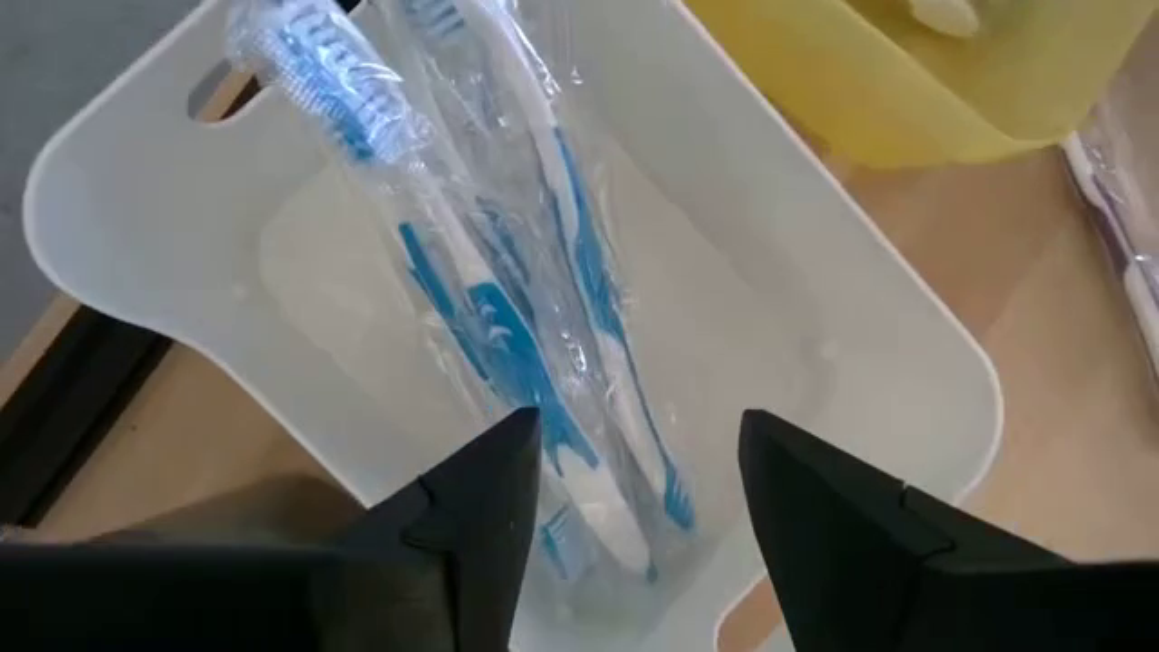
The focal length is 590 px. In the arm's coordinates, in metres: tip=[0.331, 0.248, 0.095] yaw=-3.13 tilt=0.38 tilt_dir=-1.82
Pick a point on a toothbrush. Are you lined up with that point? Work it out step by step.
Toothbrush: at (296, 28)
Where the gripper would land: (606, 408)
Offset right in the picture ≈ -0.065 m
Offset up in the picture ≈ 0.078 m
Picture right, in the arm's axes = (cos(yaw), sin(yaw)) = (cos(-3.13), sin(-3.13)) = (-1.000, -0.012)
Picture up, in the arm's axes = (-sin(yaw), cos(yaw)) = (0.012, -1.000)
Move = offset right × picture right + offset up × picture up = -0.065 × (-1.000, -0.012) + 0.078 × (0.012, -1.000) = (0.066, -0.077) m
Goal = tip + move = (0.331, 0.248) + (0.066, -0.077) = (0.397, 0.171) m
Length of the move = √(0.066² + (-0.077)²) = 0.101 m
Lined up (within 0.02 m)? 0.101 ≥ 0.02, so no
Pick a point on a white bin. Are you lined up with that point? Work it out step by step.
White bin: at (803, 328)
Where the gripper would land: (606, 408)
Offset right in the picture ≈ 0.079 m
Offset up in the picture ≈ 0.022 m
Picture right, in the arm's axes = (cos(yaw), sin(yaw)) = (cos(-3.13), sin(-3.13)) = (-1.000, -0.012)
Picture up, in the arm's axes = (-sin(yaw), cos(yaw)) = (0.012, -1.000)
Move = offset right × picture right + offset up × picture up = 0.079 × (-1.000, -0.012) + 0.022 × (0.012, -1.000) = (-0.079, -0.023) m
Goal = tip + move = (0.331, 0.248) + (-0.079, -0.023) = (0.252, 0.225) m
Length of the move = √((-0.079)² + (-0.023)²) = 0.082 m
Lined up (within 0.02 m)? 0.082 ≥ 0.02, so no
